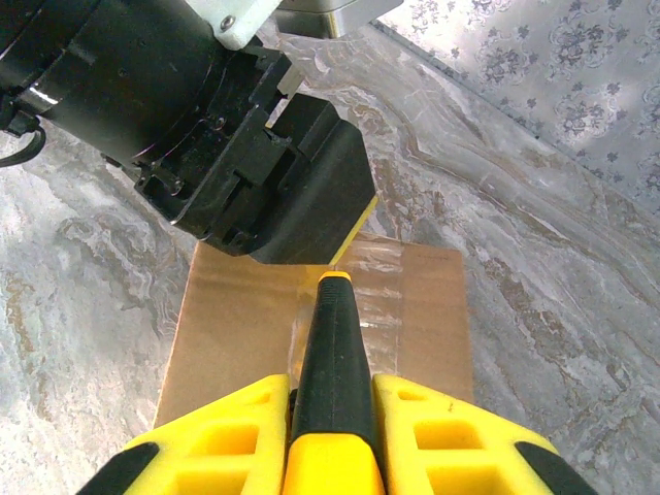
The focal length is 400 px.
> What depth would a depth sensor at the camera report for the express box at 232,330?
170 mm
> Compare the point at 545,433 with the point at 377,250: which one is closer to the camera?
the point at 377,250
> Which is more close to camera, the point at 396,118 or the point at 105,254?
the point at 105,254
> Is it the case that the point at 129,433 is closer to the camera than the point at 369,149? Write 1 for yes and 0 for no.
1
